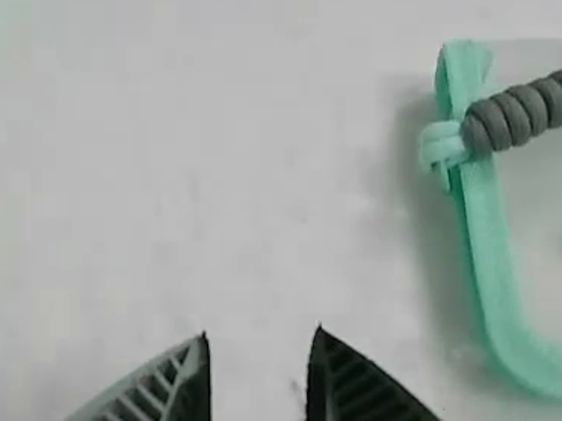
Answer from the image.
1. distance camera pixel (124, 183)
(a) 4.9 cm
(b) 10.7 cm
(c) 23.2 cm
c
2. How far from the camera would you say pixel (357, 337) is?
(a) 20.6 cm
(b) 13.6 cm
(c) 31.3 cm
a
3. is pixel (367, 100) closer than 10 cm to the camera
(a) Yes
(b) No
b
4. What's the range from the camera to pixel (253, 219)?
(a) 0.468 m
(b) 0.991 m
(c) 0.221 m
c
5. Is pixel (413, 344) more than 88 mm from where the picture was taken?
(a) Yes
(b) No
a
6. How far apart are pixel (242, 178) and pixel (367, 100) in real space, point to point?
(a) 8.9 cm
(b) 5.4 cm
b
